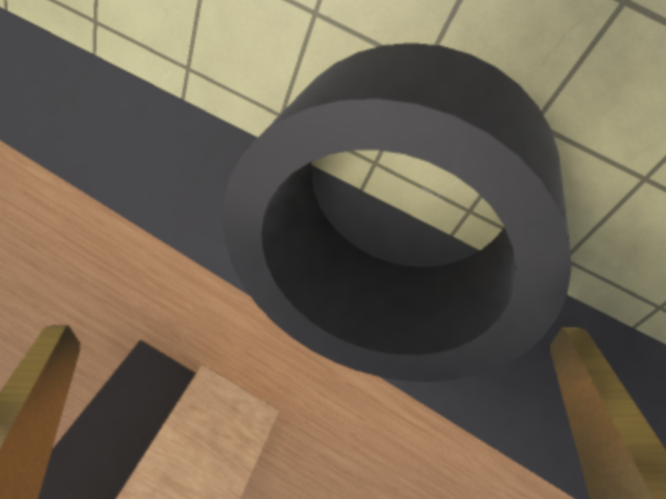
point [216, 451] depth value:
153.3 cm
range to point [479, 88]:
13.2 cm
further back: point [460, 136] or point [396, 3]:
point [396, 3]
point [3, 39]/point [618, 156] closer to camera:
point [618, 156]
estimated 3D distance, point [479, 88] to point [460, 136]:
2.5 cm
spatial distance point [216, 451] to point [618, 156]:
159.0 cm
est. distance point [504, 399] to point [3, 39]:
27.1 cm
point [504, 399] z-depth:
23.8 cm
